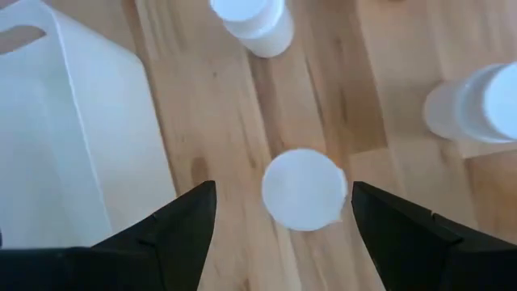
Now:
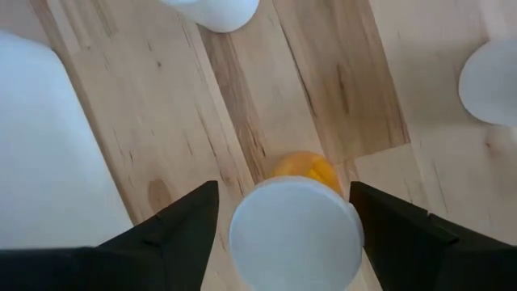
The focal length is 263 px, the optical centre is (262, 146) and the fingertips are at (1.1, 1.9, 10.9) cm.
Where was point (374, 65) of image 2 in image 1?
[367, 90]
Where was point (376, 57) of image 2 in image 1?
[368, 85]
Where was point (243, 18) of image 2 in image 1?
[278, 50]
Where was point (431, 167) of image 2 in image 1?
[403, 167]
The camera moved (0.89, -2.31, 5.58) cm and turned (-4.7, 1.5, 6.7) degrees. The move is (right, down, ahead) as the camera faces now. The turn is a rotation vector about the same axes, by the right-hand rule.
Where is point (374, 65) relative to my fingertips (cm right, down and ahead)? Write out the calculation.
In image 1: (367, 90)
Lens distortion: small
Corrected for the turn = (367, 90) rotated by (4.7, -1.5, -6.7) degrees = (353, 56)
Parallax in x = 353 − 374 = -21 px
Pixels from centre = 353 − 262 = 91 px
Depth = (focal length × move right − pixels from centre × move ahead) ÷ parallax = (263 × 0.89 − 91 × 5.58) ÷ (-21) = (234.07 − 507.78) ÷ (-21) = -273.71 ÷ (-21) = 13.0 cm
Right of the camera = (x − centre x) × depth ÷ focal length = (374 − 262) × 13.0 ÷ 263 = 5.5 cm
Down from the camera = (y − centre y) × depth ÷ focal length = (65 − 146) × 13.0 ÷ 263 = -4.0 cm
From the fingertips = (right, down, depth) − fingertips = (5.5, -4.0, 13.0) − (1.1, 1.9, 10.9) = (4.4, -5.9, 2.1) cm
Would the fingertips close on that exact spot? no
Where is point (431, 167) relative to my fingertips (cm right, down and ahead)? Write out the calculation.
In image 1: (403, 167)
Lens distortion: small
Corrected for the turn = (403, 167) rotated by (4.7, -1.5, -6.7) degrees = (394, 129)
Parallax in y = 129 − 167 = -38 px
Pixels from centre = 129 − 146 = -17 px
Depth = (focal length × move down − pixels from centre × move ahead) ÷ parallax = (263 × (-2.31) − (-17) × 5.58) ÷ (-38) = (-607.53 − (-94.86)) ÷ (-38) = -512.67 ÷ (-38) = 13.5 cm
Right of the camera = (x − centre x) × depth ÷ focal length = (431 − 262) × 13.5 ÷ 263 = 8.7 cm
Down from the camera = (y − centre y) × depth ÷ focal length = (167 − 146) × 13.5 ÷ 263 = 1.1 cm
From the fingertips = (right, down, depth) − fingertips = (8.7, 1.1, 13.5) − (1.1, 1.9, 10.9) = (7.6, -0.8, 2.6) cm
Would the fingertips close on that exact spot? no
